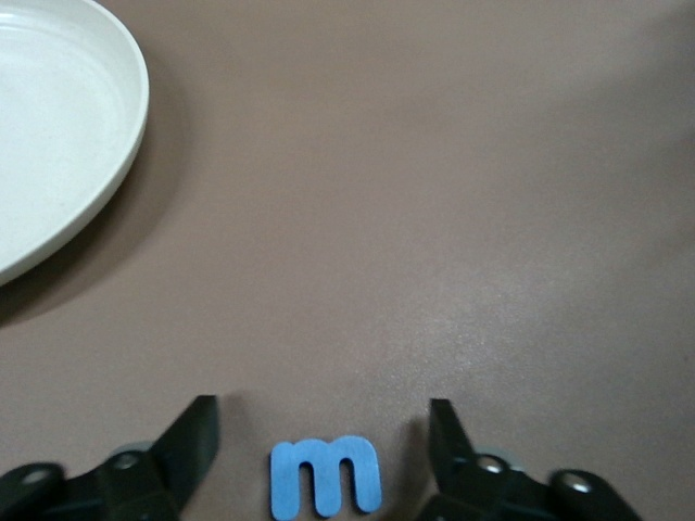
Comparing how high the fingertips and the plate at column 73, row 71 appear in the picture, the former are lower.
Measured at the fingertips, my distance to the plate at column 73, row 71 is 8.7 inches.
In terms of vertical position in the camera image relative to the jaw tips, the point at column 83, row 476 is further down.
